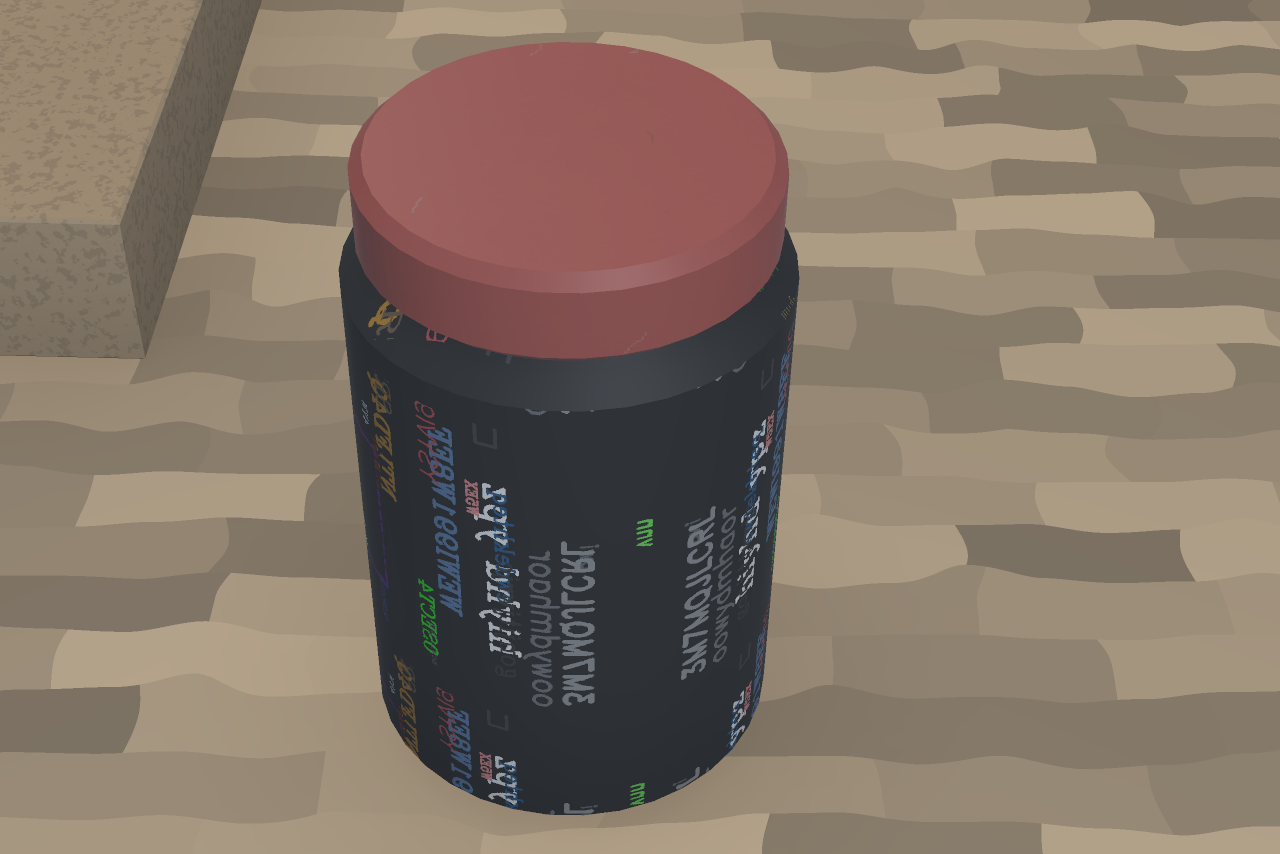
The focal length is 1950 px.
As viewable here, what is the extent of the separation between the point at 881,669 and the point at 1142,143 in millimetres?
195

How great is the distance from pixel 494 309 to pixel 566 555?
43mm

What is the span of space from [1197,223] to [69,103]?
0.261 metres

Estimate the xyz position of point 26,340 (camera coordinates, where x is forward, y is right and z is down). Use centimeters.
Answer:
(41.5, -13.0, -1.8)

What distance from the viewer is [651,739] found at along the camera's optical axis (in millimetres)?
314

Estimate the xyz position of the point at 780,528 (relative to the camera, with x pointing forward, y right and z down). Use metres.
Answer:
(0.383, 0.028, 0.020)

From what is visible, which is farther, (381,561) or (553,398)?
(381,561)

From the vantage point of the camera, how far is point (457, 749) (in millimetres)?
320

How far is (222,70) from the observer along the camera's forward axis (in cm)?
48.7

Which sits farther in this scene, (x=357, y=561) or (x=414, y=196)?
(x=357, y=561)

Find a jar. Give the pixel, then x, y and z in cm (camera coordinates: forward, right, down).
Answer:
[570,416], at (26.5, -0.9, -0.1)

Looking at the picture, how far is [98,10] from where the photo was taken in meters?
0.458

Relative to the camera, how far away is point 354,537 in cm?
37.9

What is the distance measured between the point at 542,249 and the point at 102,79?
0.699ft

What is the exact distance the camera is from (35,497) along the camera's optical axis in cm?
38.6

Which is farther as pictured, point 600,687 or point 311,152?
point 311,152

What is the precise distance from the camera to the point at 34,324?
412 millimetres

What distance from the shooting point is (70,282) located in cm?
40.5
